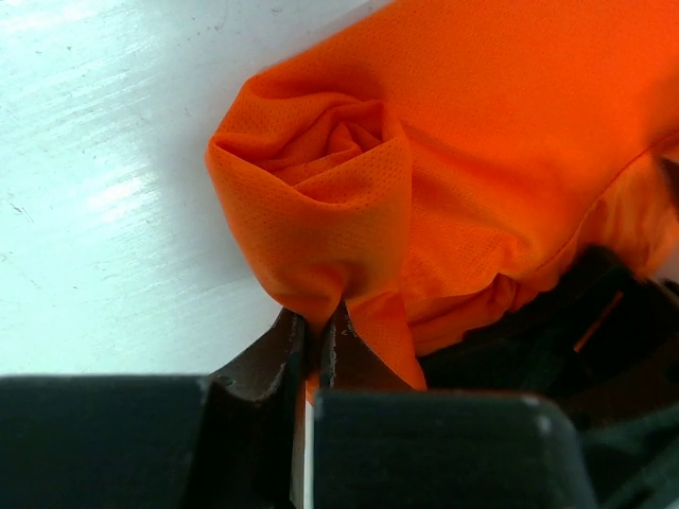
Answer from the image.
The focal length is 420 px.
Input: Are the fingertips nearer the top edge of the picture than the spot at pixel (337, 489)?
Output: yes
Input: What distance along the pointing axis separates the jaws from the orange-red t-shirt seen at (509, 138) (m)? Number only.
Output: 0.047
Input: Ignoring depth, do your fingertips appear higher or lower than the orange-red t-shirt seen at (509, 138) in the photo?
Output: lower
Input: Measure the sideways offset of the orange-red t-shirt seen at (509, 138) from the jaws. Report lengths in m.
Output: 0.067 to the right
